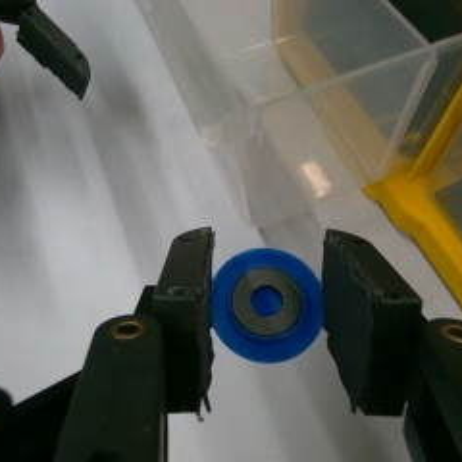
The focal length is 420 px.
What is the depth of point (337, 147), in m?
0.158
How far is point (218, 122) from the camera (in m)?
0.123
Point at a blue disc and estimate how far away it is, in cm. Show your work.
Position in the image: (262, 347)
Edges: (267, 249), (267, 362)
Apparent size = 362 − 249 = 113 px
Physical size ≈ 2.3 cm
Depth = focal length × physical size / apparent size = 420 × 2.3 / 113 = 8.5 cm
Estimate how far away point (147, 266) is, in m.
0.215
